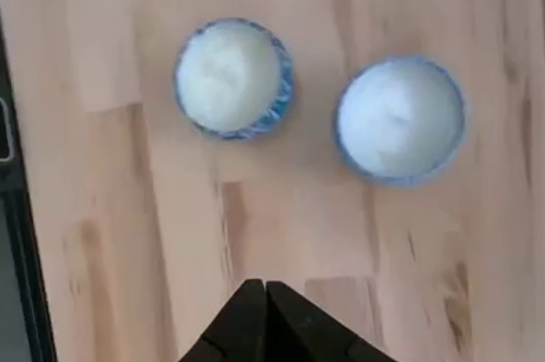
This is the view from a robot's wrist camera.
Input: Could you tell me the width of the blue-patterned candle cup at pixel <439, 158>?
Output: Around 2.4 in, I'd say.
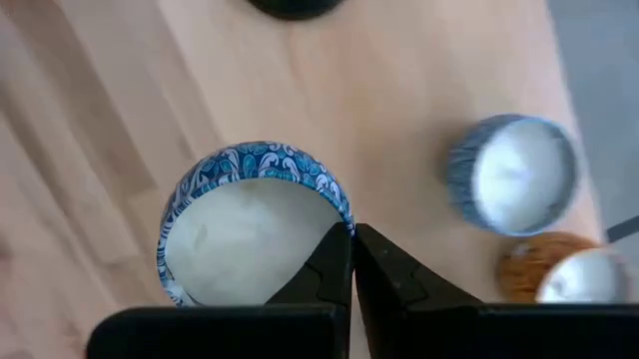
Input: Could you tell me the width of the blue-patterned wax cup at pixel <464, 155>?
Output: Around 2.5 in, I'd say.
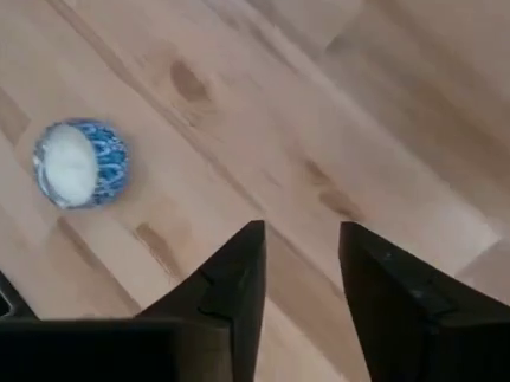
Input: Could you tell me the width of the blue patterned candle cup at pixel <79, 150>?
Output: Around 2.6 in, I'd say.
